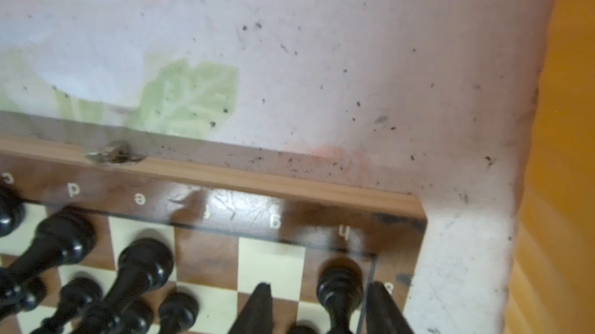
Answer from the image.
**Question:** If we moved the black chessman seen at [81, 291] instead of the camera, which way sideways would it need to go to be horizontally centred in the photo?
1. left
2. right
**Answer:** 2.

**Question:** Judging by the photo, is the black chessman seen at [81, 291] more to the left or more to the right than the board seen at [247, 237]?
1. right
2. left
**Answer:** 2.

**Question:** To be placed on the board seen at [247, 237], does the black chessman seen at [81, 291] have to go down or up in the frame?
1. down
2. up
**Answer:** 2.

